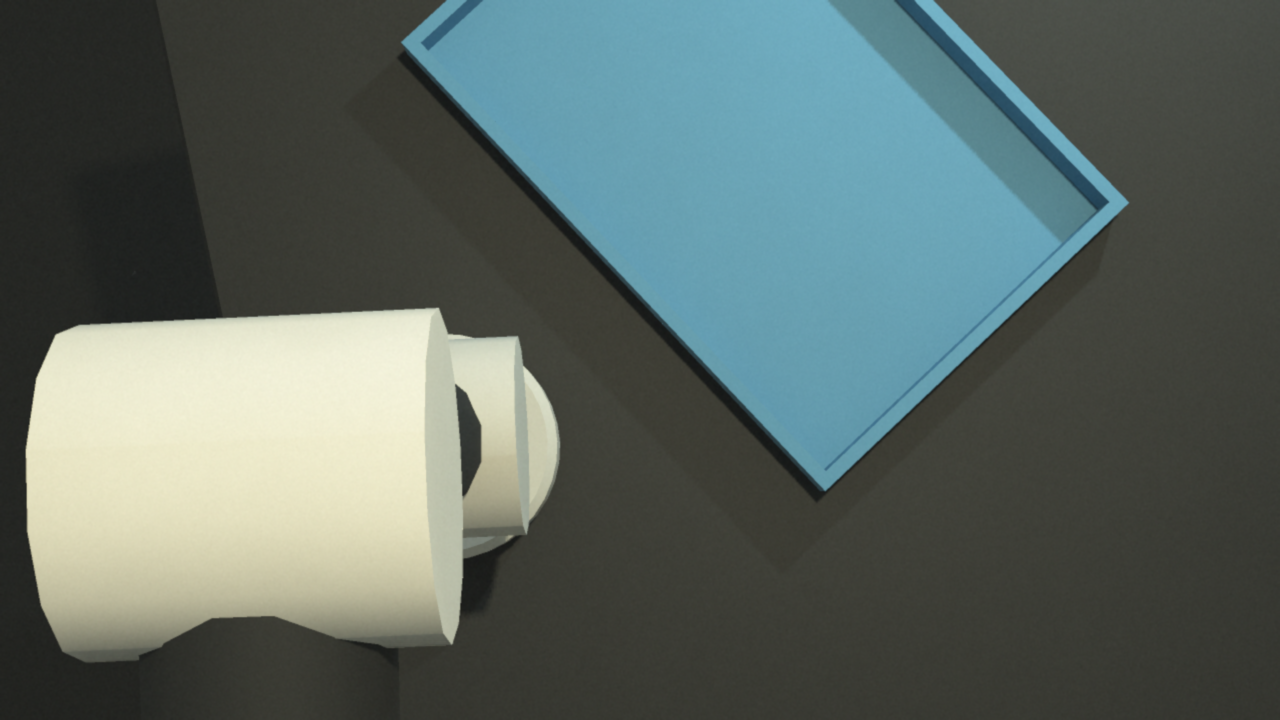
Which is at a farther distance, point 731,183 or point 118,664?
point 118,664

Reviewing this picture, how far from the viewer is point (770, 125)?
0.83m

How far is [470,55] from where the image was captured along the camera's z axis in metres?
0.83

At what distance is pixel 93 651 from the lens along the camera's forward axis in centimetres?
38.8

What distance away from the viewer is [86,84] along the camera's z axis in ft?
5.72

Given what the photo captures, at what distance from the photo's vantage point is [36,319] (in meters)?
1.73

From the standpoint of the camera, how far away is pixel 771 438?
81.7 cm

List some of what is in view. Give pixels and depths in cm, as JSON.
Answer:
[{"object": "tray", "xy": [783, 186], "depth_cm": 82.6}]

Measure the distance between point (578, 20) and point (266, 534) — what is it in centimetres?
50.4

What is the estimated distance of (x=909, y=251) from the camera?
0.82 meters

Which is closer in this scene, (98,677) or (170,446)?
(170,446)

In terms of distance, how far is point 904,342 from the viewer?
0.82 metres

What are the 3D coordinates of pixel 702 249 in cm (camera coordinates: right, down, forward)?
(2.9, -5.1, 82.3)

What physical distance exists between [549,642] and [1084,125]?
1.123 feet

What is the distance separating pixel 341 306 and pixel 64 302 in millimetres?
996

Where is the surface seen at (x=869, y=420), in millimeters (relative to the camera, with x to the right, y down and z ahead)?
(105, 28, 818)

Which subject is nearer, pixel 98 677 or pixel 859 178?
pixel 859 178

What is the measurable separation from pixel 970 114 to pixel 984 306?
0.293ft
